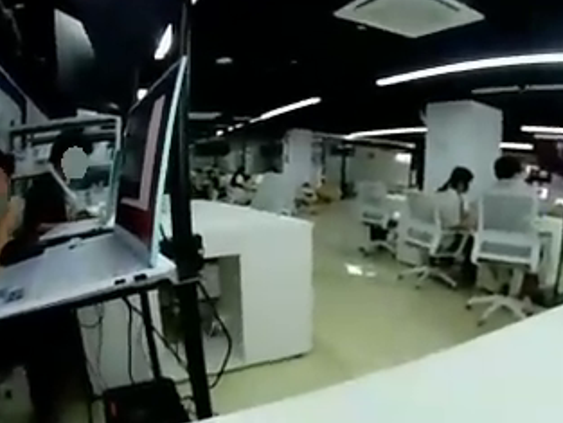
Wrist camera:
> Point [267, 321] vs point [400, 71]: is the first one farther from the camera? (yes/no)
no
> As seen in the photo, which lies farther from the camera: point [92, 330] or point [454, 44]? Tell me briefly.
Point [454, 44] is deeper.
> Looking from the camera, how much further away is point [517, 58] than point [351, 348]? Tell me briefly.
Depth difference is 1.30 metres.
> Find the distance between point [384, 301] and the camera. Tell me briefly.
Looks like 3.04 metres.
